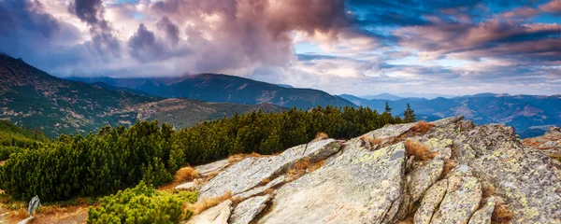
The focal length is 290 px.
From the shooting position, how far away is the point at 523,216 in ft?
28.6

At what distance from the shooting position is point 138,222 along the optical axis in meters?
10.2

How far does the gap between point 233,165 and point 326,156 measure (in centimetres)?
671

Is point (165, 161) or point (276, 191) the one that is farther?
point (165, 161)

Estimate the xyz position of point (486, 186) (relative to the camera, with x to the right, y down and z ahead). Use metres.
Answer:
(7.12, 2.57, 10.15)

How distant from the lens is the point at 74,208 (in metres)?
15.9

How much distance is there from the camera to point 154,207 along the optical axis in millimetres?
11039

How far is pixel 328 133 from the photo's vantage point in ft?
90.0

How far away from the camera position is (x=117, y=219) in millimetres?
10039

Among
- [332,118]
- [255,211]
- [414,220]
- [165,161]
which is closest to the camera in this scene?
[414,220]

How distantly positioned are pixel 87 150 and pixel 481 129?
2231 centimetres

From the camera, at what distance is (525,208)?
8.95 metres

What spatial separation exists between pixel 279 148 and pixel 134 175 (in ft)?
37.3

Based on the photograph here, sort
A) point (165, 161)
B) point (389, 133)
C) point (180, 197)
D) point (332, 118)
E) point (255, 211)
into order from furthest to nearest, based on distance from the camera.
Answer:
point (332, 118) > point (165, 161) > point (389, 133) > point (180, 197) > point (255, 211)

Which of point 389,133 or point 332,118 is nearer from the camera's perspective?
point 389,133

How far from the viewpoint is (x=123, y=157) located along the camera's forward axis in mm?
18906

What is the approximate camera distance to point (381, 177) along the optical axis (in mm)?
11102

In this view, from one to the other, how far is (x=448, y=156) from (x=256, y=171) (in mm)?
9660

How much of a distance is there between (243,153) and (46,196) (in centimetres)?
1338

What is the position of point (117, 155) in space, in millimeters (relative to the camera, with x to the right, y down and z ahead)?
(-10116, 2696, 18219)

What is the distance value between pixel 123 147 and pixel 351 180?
15308 mm

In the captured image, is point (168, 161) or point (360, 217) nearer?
point (360, 217)

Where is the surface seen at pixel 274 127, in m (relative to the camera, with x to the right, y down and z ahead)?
(-0.55, 1.41, 26.81)
